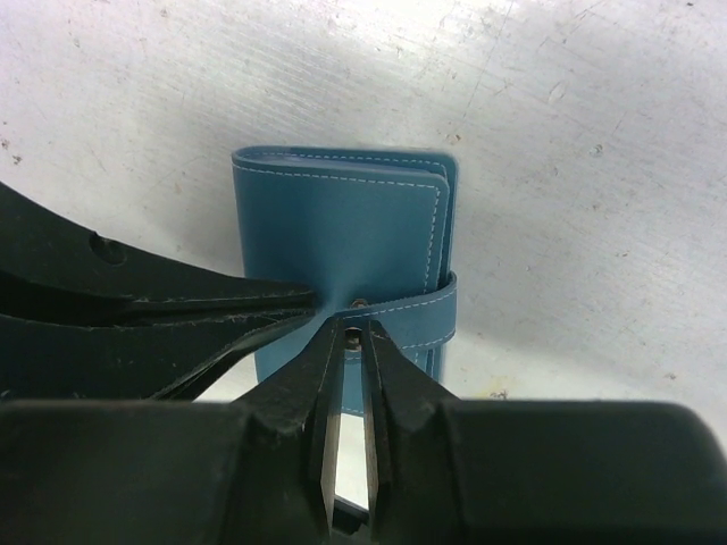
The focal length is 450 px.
1. Who is nearer to the camera, the point at (282, 518) or the point at (687, 216)?
The nearer one is the point at (282, 518).
2. distance camera the point at (577, 360)
Its depth is about 16.7cm.
3. Is the camera more than 10cm away from the point at (582, 273)? (yes/no)
Yes
4. Which is closer to the camera if you compare the point at (470, 177) and the point at (25, 87)?
Going with the point at (470, 177).
5. At what distance from the camera does the point at (712, 330) appear?
Maybe 14.9cm.
6. what is distance between the point at (687, 216) and the point at (582, 273)
Roughly 3.4cm in a straight line.
